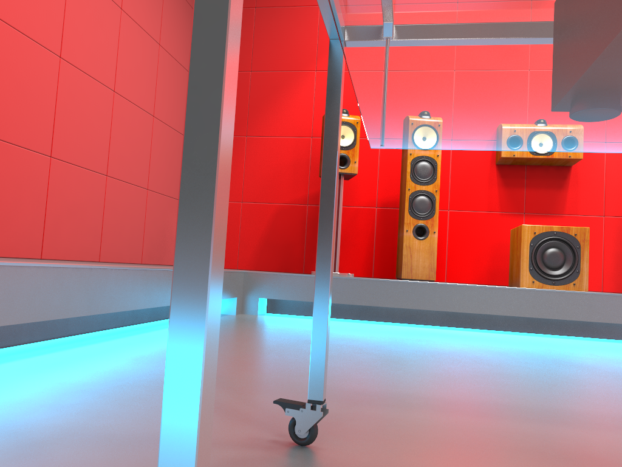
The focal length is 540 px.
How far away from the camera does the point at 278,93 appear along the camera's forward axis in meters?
4.03

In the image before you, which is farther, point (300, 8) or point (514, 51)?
point (300, 8)

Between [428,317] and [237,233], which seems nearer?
[428,317]

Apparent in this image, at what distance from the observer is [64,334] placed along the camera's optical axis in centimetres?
183

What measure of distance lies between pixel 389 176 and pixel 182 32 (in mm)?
1883

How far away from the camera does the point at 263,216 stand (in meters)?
3.97

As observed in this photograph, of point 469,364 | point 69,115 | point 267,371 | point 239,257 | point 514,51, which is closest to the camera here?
point 514,51

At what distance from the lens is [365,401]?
3.83ft

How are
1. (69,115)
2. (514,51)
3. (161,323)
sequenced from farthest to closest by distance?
(69,115) > (161,323) > (514,51)

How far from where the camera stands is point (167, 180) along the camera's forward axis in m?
3.91

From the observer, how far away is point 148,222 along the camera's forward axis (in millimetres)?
3646

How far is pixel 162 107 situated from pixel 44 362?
2.70m

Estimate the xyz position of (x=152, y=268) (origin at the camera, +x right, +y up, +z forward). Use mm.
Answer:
(-592, -131, 2015)

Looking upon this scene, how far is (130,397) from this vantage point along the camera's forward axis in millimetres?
1077

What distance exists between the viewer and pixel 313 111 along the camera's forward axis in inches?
156

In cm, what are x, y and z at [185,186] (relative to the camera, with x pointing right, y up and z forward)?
(-8, 3, 33)

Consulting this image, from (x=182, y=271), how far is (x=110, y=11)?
3215mm

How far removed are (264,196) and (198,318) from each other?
368 cm

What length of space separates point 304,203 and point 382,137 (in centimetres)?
314

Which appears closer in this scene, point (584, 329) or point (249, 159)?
point (584, 329)

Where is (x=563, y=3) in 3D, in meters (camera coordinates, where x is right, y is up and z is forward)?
(0.18, 0.16, 0.38)

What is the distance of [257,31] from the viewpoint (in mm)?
4097

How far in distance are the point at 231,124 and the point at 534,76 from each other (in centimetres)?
33
